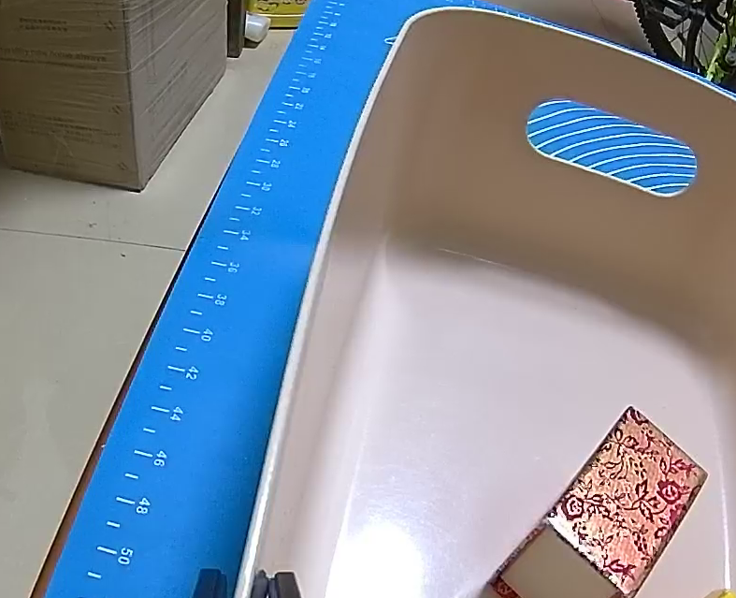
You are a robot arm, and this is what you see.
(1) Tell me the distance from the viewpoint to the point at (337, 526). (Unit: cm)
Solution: 23.1 cm
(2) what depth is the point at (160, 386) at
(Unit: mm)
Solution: 255 mm
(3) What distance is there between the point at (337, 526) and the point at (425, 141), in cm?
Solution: 16.5 cm
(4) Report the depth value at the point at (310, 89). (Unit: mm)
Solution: 415 mm
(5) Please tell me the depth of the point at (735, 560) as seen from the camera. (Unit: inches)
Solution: 9.8 in
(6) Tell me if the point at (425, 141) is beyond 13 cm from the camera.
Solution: yes
